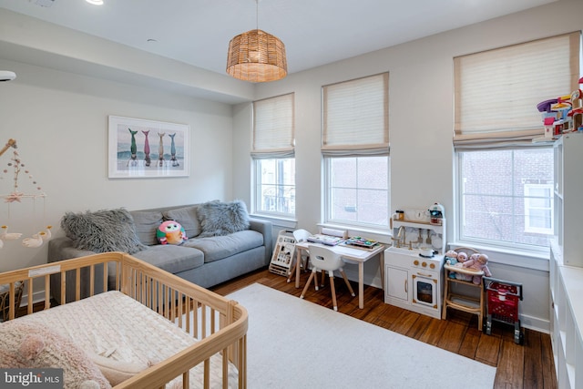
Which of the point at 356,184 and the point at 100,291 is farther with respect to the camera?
the point at 356,184

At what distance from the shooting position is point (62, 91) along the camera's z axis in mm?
3150

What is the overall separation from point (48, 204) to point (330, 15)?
3472 mm

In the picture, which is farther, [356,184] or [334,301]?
[356,184]

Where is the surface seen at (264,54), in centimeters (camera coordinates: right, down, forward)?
(-19, -98, 200)

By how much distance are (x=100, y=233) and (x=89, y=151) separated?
1.14m

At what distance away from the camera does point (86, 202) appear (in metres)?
3.37

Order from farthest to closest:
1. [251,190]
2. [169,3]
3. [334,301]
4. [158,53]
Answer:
1. [251,190]
2. [158,53]
3. [334,301]
4. [169,3]

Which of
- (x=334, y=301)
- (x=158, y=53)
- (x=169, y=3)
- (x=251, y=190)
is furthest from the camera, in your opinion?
(x=251, y=190)

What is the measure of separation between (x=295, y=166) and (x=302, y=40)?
1.61 m

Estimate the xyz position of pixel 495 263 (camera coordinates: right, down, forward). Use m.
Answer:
(1.91, 0.65, 2.69)

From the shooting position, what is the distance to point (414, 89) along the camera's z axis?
10.0 feet

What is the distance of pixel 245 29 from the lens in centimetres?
282

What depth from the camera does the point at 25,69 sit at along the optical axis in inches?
115

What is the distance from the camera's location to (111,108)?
11.6ft

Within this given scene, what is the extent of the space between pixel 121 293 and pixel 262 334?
114cm

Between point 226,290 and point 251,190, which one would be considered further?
point 251,190

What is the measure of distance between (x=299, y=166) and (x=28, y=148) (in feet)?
9.89

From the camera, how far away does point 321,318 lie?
2.70 metres

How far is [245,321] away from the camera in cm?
119

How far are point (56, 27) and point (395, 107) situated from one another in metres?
3.43

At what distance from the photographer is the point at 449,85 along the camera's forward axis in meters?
2.85

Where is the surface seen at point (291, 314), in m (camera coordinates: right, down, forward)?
(0.00, 1.16, 2.77)
